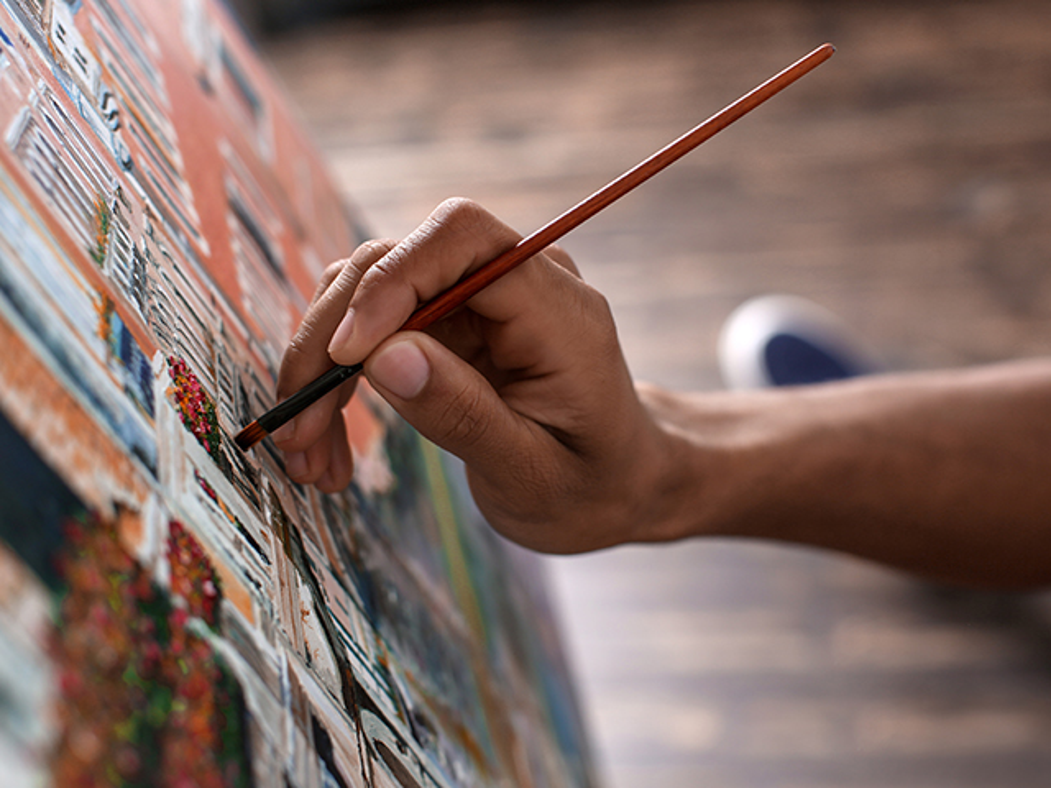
What is the true length of the paintbrush, not its size in pixels, in cm?
18.8 cm

What's the camera's distance to the shoe, in cm?
91.5 cm

Taking depth into account, what's the distance between the shoe near [789, 345] and the paintbrush near [534, 242], in cm?
57.9 cm

